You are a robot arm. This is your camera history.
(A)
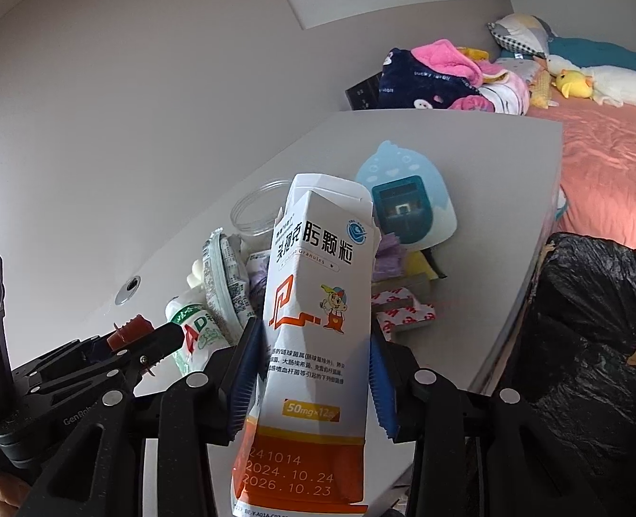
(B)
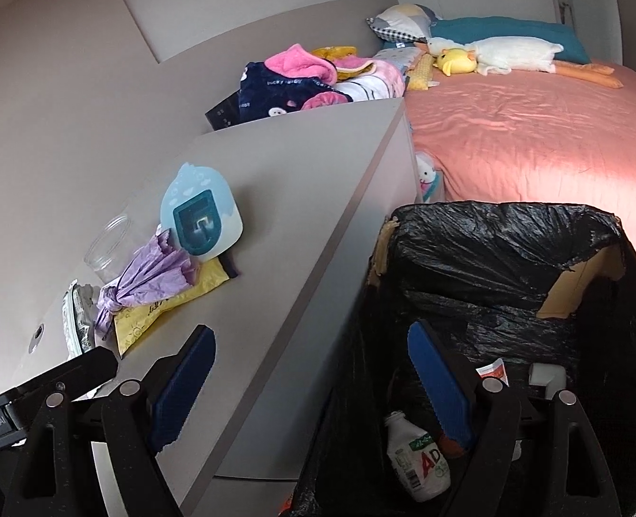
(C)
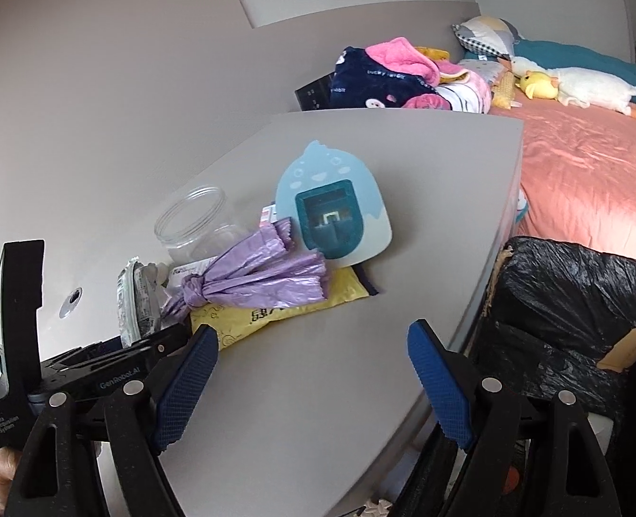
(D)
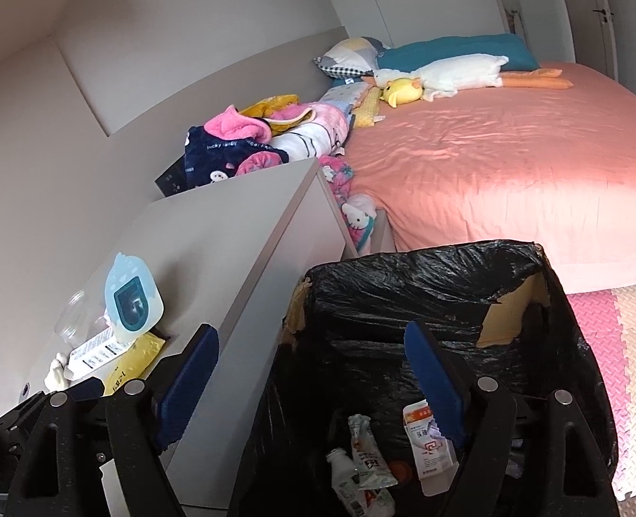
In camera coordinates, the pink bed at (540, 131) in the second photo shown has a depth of 0.647 metres.
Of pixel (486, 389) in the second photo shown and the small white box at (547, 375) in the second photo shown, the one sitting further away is the small white box at (547, 375) in the second photo shown.
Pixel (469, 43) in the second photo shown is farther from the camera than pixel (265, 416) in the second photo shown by 0.883 metres.
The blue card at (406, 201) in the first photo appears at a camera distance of 0.230 metres.
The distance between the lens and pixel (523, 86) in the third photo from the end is 0.845 metres.
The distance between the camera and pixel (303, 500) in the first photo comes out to 0.065 metres.
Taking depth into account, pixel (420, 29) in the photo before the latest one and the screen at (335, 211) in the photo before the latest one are 1.269 metres apart.
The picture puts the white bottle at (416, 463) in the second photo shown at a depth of 0.293 metres.
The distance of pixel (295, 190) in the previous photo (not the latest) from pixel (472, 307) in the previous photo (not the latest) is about 0.156 metres.
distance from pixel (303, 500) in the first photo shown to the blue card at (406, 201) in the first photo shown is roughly 0.218 metres
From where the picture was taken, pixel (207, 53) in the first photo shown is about 0.400 metres away.
